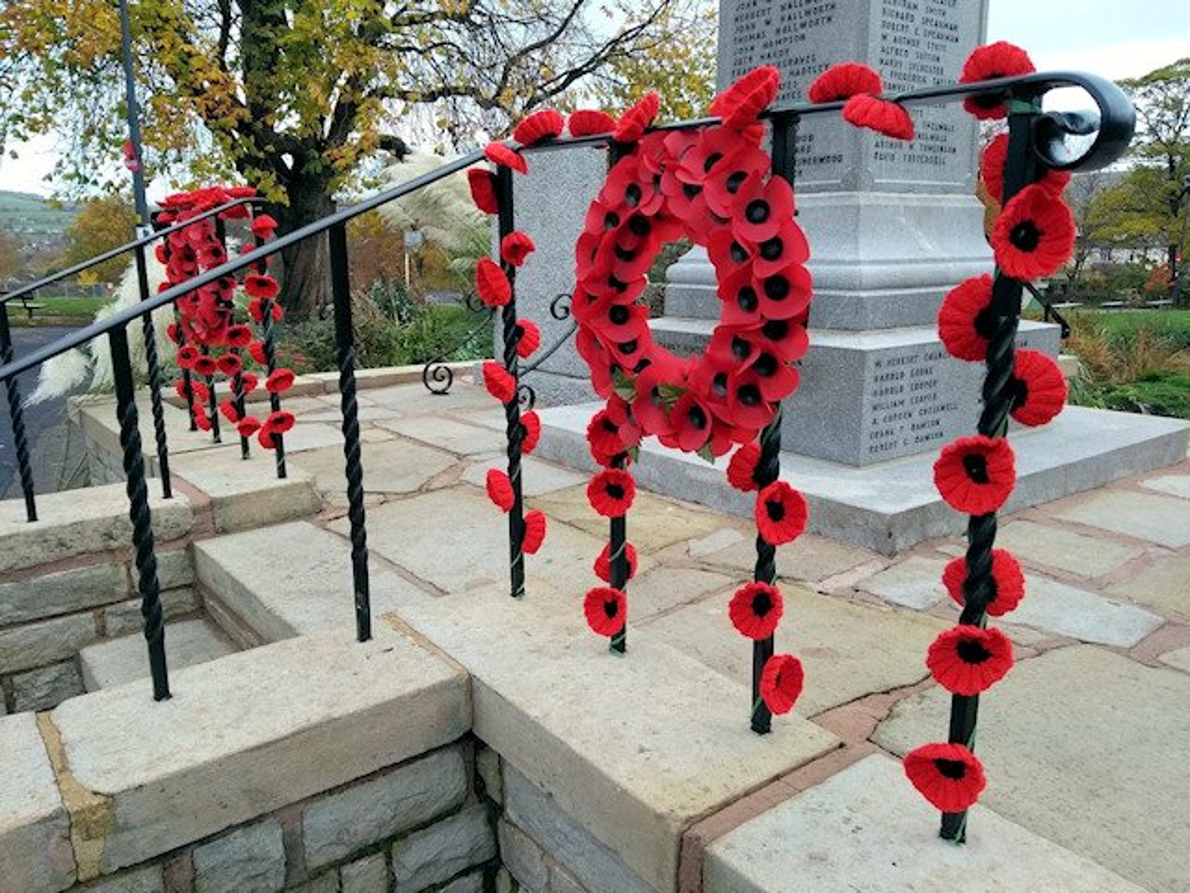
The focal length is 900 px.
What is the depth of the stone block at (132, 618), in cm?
333.3
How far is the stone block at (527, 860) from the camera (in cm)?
208.0
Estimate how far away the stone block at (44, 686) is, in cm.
325.0
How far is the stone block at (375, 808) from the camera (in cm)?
199.3
